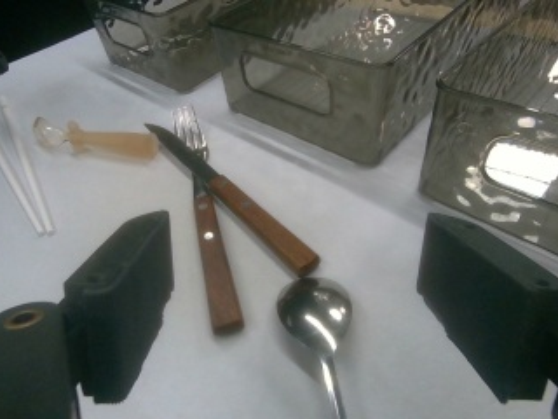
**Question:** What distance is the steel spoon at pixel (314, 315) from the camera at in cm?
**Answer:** The range from the camera to the steel spoon at pixel (314, 315) is 18.5 centimeters.

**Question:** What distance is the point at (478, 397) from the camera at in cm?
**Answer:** The range from the camera to the point at (478, 397) is 16.5 centimeters.

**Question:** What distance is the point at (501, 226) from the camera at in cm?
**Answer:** The range from the camera to the point at (501, 226) is 21.8 centimeters.

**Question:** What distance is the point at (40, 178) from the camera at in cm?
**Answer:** The range from the camera to the point at (40, 178) is 29.7 centimeters.

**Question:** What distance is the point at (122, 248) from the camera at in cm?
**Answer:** The range from the camera to the point at (122, 248) is 7.6 centimeters.

